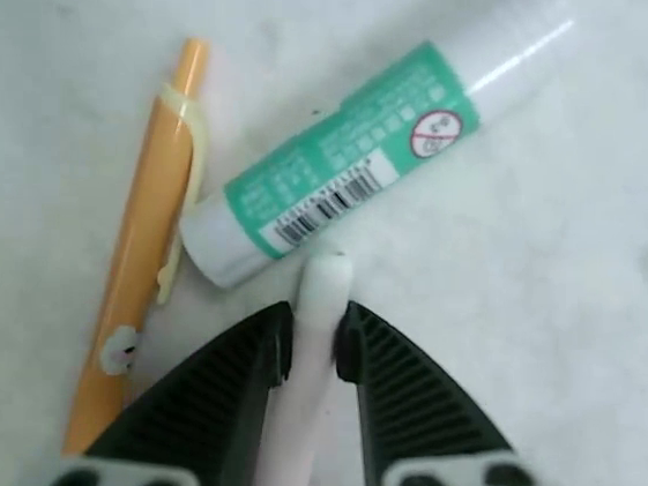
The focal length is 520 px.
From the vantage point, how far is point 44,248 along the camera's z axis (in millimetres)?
160

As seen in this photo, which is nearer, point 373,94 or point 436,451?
point 436,451

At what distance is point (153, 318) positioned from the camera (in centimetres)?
16.2

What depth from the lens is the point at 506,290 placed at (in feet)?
0.521

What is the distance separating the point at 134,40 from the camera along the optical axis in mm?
145

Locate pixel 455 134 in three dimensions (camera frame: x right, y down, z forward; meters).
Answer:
(0.034, -0.028, 0.133)

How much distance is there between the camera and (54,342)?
167 millimetres

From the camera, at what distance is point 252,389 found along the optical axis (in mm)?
104

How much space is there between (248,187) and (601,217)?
102mm

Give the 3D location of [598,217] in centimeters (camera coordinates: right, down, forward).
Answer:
(8.0, -0.7, 15.2)

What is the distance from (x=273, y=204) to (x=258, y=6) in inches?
2.17

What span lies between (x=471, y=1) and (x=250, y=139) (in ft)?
0.234

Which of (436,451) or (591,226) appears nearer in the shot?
(436,451)

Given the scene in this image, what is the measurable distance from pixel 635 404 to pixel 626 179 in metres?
0.071

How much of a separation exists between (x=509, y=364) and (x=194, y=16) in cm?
13.9

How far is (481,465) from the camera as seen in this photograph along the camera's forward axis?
0.079 meters

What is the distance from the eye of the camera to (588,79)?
144 mm

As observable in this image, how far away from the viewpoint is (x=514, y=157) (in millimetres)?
150

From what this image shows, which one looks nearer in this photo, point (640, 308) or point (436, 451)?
point (436, 451)

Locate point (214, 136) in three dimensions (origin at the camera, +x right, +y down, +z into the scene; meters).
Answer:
(-0.032, -0.031, 0.150)

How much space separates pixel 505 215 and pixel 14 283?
0.151 m
